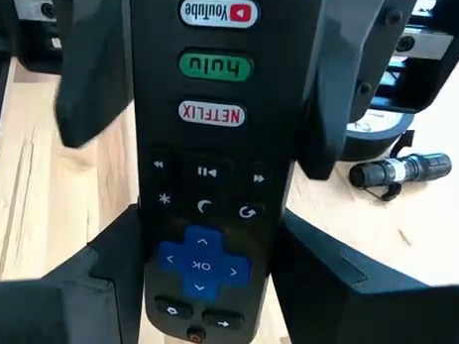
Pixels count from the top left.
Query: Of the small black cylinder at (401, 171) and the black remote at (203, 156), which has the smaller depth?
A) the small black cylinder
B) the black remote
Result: B
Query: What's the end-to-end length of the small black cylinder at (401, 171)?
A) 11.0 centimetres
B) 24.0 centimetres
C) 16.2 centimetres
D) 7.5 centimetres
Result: A
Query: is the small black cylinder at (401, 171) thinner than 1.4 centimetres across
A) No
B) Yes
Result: A
